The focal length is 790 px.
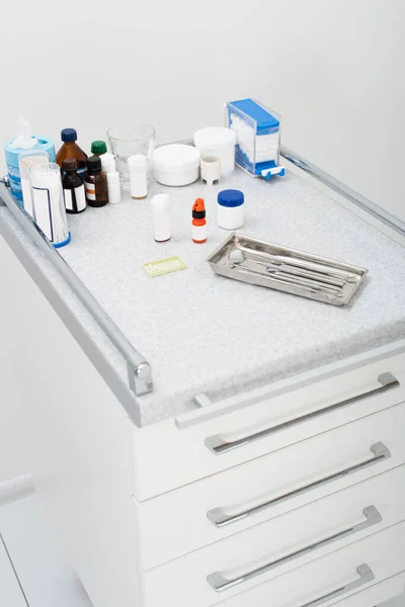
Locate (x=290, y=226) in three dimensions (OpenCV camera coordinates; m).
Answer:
(0.17, -0.15, 1.50)

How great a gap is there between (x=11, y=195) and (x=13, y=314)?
0.29 meters

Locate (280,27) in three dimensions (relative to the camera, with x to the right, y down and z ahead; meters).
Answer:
(0.20, -0.69, 1.98)

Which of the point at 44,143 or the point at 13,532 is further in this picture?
the point at 13,532

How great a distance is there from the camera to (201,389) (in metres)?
1.10

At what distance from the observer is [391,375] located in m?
1.28

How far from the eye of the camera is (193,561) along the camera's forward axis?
1.29m

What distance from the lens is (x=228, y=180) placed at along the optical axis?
166cm

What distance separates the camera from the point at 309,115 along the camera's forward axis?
2.16 metres

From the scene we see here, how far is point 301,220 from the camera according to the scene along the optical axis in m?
1.52

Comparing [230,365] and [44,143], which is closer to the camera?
[230,365]

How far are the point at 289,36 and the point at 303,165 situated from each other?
0.53 metres

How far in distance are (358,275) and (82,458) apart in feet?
1.93

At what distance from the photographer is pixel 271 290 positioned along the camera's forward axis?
4.29 ft

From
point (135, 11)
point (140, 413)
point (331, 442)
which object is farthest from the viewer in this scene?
point (135, 11)

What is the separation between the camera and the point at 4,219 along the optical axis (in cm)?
149

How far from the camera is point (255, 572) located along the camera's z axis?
1.35 m

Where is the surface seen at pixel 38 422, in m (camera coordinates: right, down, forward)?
(-0.36, 0.26, 1.73)

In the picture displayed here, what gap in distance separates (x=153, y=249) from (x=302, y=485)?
48 centimetres

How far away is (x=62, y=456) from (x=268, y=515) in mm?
479

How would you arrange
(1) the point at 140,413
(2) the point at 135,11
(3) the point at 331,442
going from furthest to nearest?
(2) the point at 135,11 → (3) the point at 331,442 → (1) the point at 140,413

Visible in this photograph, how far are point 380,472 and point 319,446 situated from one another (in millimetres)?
183
